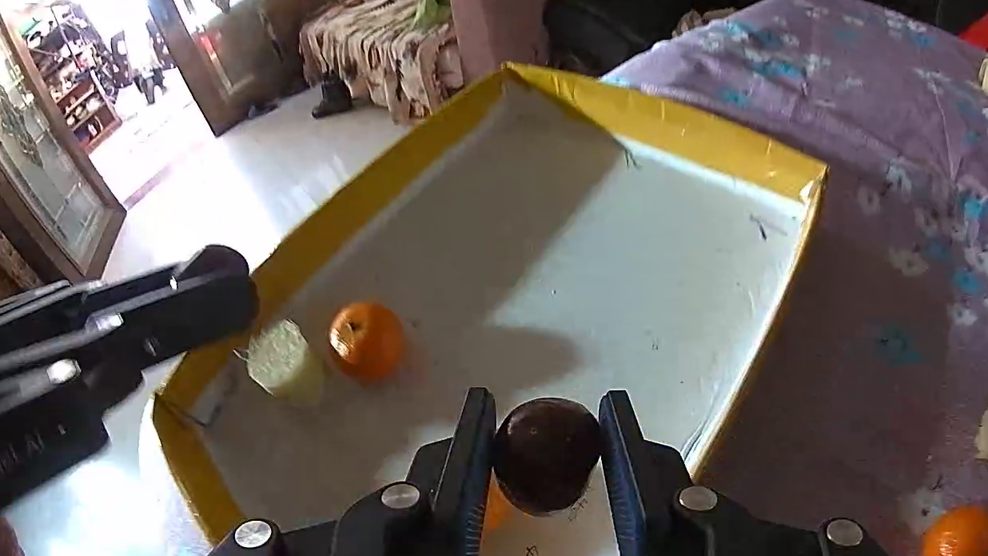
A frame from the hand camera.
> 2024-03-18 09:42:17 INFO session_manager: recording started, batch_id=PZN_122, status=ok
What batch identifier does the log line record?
PZN_122
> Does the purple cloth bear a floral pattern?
Yes, the purple cloth has a floral pattern.
> Judging by the image, how wide do you think the dark brown-red fruit seen at (547, 454) is?
0.9 inches
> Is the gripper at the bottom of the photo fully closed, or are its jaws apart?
The jaws are apart, with a dark round object between them.
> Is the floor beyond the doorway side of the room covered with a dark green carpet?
No, the visible floor is pale and shiny.
> Next: the tray seen at (678, 117) or the thing seen at (284, 362), which is closer to the camera?
the thing seen at (284, 362)
